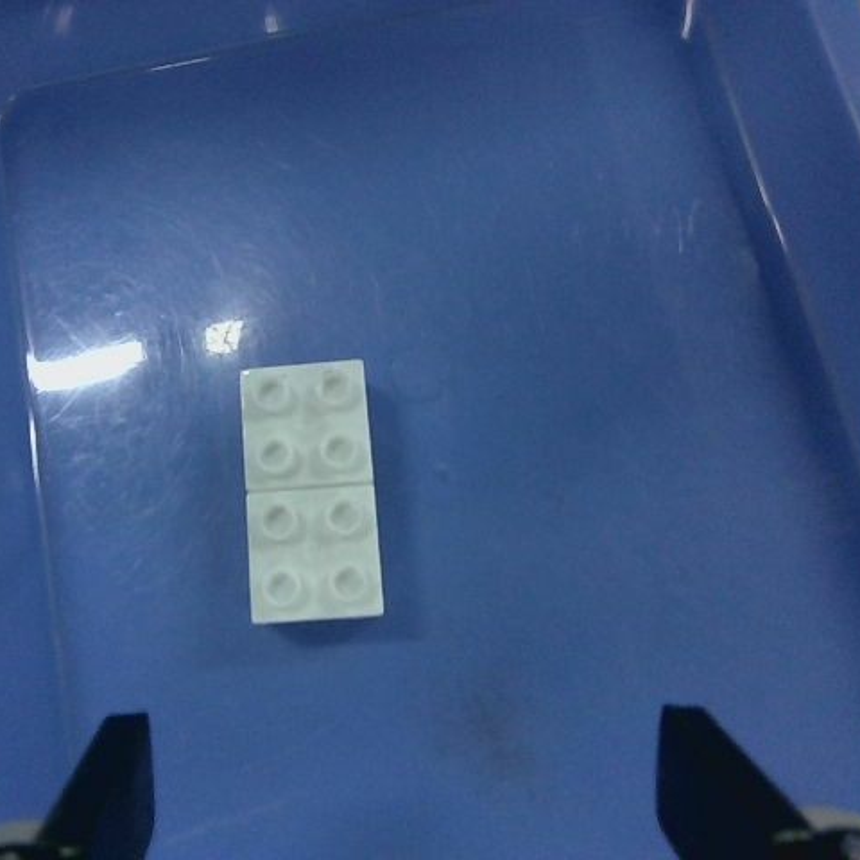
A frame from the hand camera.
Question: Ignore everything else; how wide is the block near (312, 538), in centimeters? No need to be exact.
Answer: Side to side, the width of the block near (312, 538) is about 3 centimeters.

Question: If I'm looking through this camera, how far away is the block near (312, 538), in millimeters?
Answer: The block near (312, 538) has a depth from the camera of 202 millimeters.

